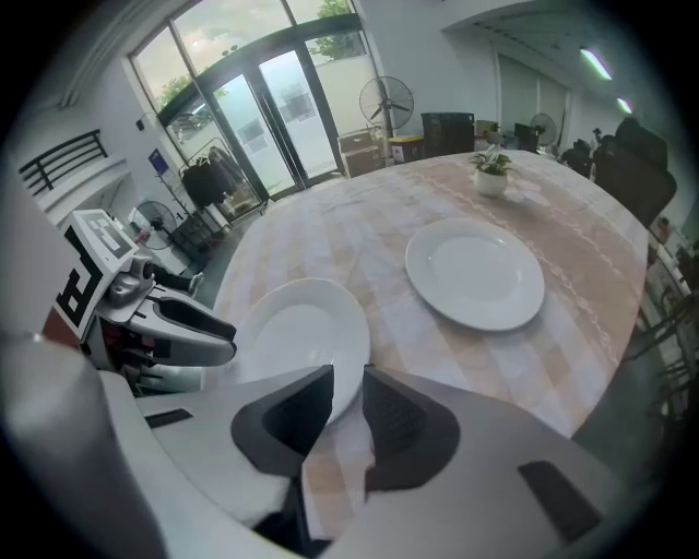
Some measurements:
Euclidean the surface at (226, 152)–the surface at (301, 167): 4 feet
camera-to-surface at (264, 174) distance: 8 feet
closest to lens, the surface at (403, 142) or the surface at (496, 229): The surface at (496, 229)
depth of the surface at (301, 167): 8 feet
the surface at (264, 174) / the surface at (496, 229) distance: 11 feet
